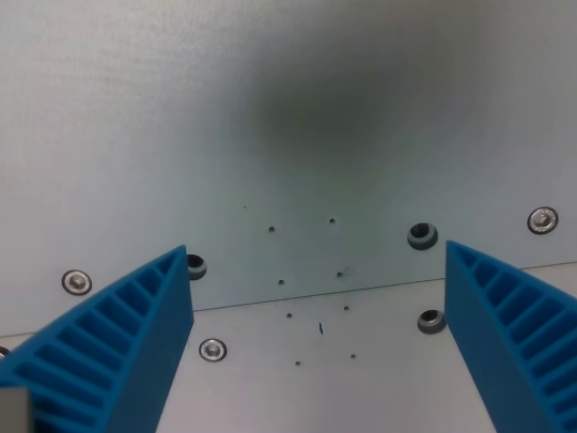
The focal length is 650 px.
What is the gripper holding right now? It isn't holding anything; the space between its fingers is empty.
What's the as-the-crow-flies distance from point (283, 432) to the metal plate @ (126, 110) (centimetres)? Just the number. 24.0
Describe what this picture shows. Two blue ridged gripper fingers are open over a pale, mostly bare surface with a seam across it, some small dark holes, and a few round metal and dark fittings.
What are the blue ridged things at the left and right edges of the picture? They appear to be the two fingers of the robot's gripper.
